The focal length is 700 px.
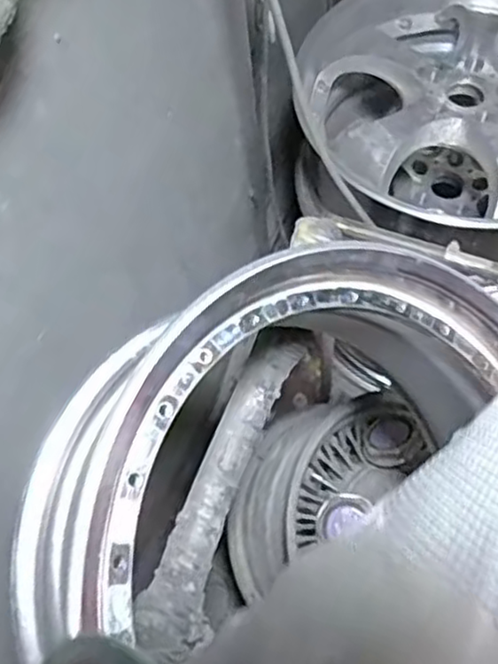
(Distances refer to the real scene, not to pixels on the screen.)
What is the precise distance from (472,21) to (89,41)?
2.234 feet

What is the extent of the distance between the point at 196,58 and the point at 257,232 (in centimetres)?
41.2

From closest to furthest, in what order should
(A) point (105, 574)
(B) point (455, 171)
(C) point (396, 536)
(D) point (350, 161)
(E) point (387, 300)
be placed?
(C) point (396, 536) → (A) point (105, 574) → (E) point (387, 300) → (D) point (350, 161) → (B) point (455, 171)

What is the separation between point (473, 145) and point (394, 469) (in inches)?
18.43

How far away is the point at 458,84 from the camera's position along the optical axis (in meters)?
0.962

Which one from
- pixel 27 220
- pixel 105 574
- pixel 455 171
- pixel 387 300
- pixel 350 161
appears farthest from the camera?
pixel 455 171

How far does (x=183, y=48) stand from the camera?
2.524 feet

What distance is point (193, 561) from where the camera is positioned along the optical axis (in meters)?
0.620

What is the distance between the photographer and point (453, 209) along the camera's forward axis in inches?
44.19

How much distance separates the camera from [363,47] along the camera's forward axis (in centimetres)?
99.4

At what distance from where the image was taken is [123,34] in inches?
25.85

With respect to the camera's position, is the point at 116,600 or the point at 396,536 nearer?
the point at 396,536

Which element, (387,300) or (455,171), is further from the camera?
(455,171)

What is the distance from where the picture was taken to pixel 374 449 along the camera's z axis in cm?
103.6

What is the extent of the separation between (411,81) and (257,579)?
745 millimetres

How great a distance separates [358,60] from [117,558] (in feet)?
2.654

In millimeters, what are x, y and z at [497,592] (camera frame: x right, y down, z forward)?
(63, 65, 189)

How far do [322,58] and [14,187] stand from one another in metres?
0.599

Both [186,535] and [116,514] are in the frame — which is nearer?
[116,514]

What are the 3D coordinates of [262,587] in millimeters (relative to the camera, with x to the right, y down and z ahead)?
(20, 348, 1037)

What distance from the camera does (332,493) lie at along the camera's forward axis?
1032 mm

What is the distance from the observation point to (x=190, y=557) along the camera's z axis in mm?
619

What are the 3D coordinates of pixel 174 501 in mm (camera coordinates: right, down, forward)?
(-136, 300, 1331)
